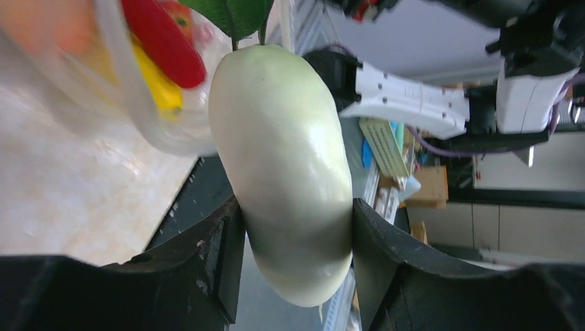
Question: What's the 3D distance the spot at pixel [483, 109] to the radish at pixel [290, 158]? No need to be exact.
Answer: They're about 44 cm apart.

Question: The spot at pixel [324, 77] is it farther from camera than the spot at pixel [412, 292]?
Answer: Yep.

Question: Checking: how far is the spot at pixel [383, 126] from my camera right now? No need to be exact.
Answer: It's 77 cm away.

Question: So how far away from us is the radish at pixel [290, 158] in this picture? No need to be exact.
Answer: It's roughly 11 cm from the lens.

Question: How much distance lies between the spot at pixel [412, 292] and the spot at pixel [468, 151], point to point? No need to be exact.
Answer: It's about 47 cm.

Question: Give me the range from the camera to the spot at pixel [501, 184]. No need to be exact.
Answer: Estimated at 358 cm.

Question: From where this photo was taken, how far away is the spot at pixel [483, 109]? No need to be exact.
Answer: Close to 44 cm.

Question: Estimate depth: the spot at pixel [468, 151]. No need to be exact.
Answer: It's 47 cm away.

